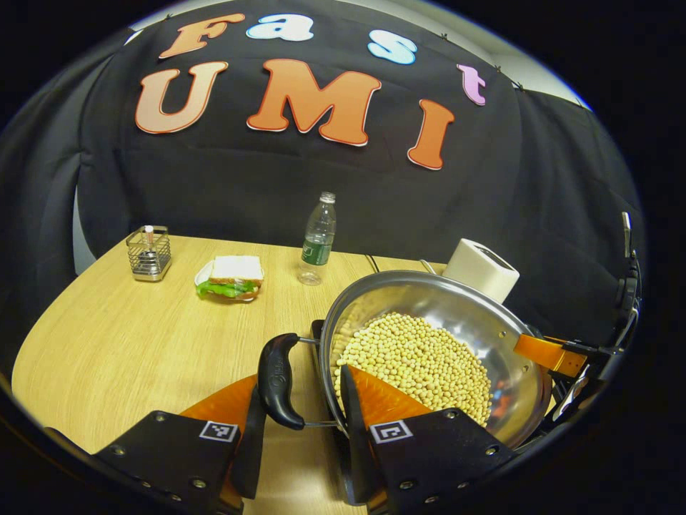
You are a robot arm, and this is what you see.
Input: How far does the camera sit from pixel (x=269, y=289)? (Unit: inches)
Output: 19 in
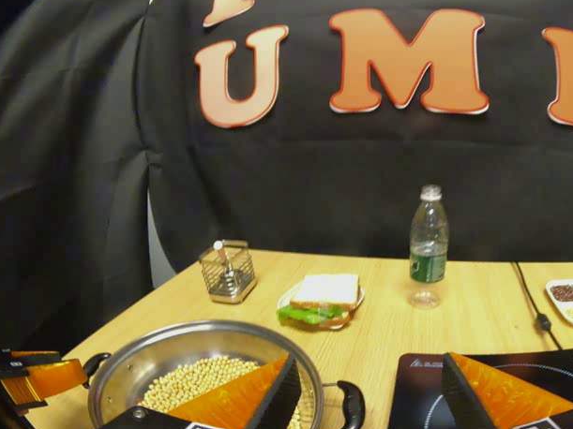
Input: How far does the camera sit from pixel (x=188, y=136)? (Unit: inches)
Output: 31 in
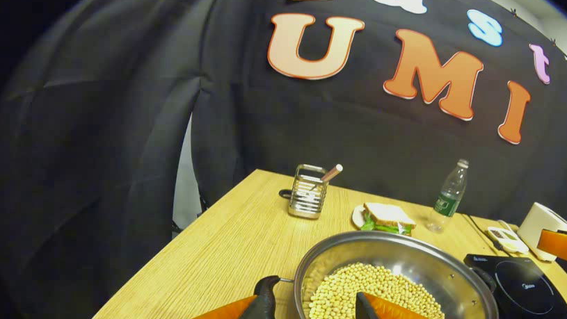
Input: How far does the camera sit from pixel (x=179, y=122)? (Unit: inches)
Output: 27 in
